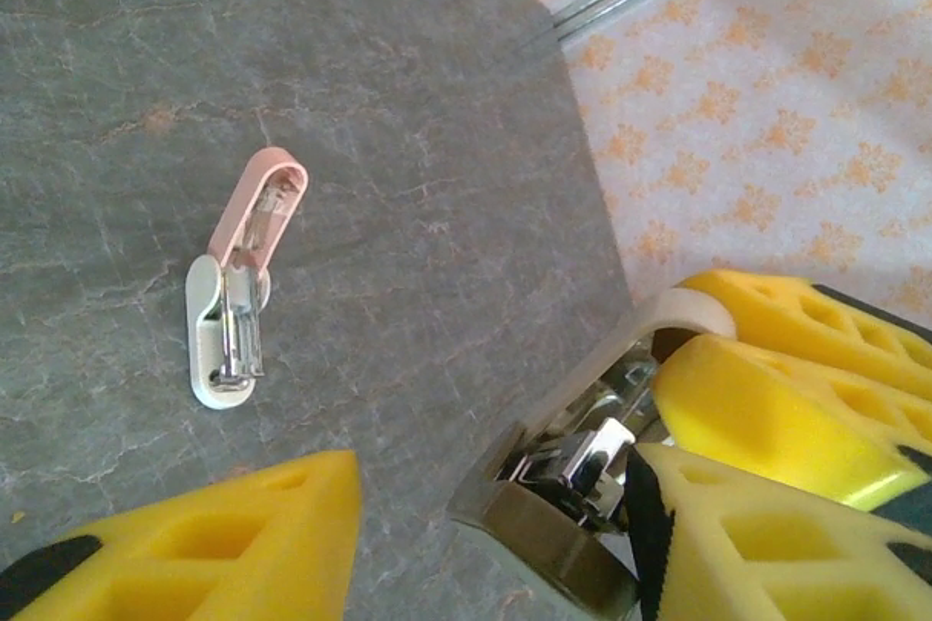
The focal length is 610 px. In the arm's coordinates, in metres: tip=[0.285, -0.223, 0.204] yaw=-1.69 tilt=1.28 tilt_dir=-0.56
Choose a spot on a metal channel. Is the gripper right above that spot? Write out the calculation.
Metal channel: at (590, 459)
Going straight down, the gripper lands: left of the picture
Gap right in the picture: about 0.024 m
Gap up in the picture: about 0.007 m
Picture right, in the arm's axes = (cos(yaw), sin(yaw)) = (cos(-1.69), sin(-1.69)) = (-0.119, -0.993)
Picture up, in the arm's axes = (-sin(yaw), cos(yaw)) = (0.993, -0.119)
Move = gap right * picture right + gap up * picture up = 0.024 * (-0.119, -0.993) + 0.007 * (0.993, -0.119) = (0.004, -0.025) m
Goal = tip + move = (0.285, -0.223) + (0.004, -0.025) = (0.289, -0.248) m
Length of the move = sqrt(0.004^2 + (-0.025)^2) = 0.025 m
Lined up (within 0.02 m)? 0.025 >= 0.02, so no
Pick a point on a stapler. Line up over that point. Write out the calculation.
Stapler: at (239, 296)
Going straight down, the gripper lands: left of the picture
Gap right in the picture: about 0.043 m
Gap up in the picture: about 0.111 m
Picture right, in the arm's axes = (cos(yaw), sin(yaw)) = (cos(-1.69), sin(-1.69)) = (-0.119, -0.993)
Picture up, in the arm's axes = (-sin(yaw), cos(yaw)) = (0.993, -0.119)
Move = gap right * picture right + gap up * picture up = 0.043 * (-0.119, -0.993) + 0.111 * (0.993, -0.119) = (0.105, -0.056) m
Goal = tip + move = (0.285, -0.223) + (0.105, -0.056) = (0.390, -0.279) m
Length of the move = sqrt(0.105^2 + (-0.056)^2) = 0.119 m
Already lined up (within 0.02 m)? 0.119 >= 0.02, so no
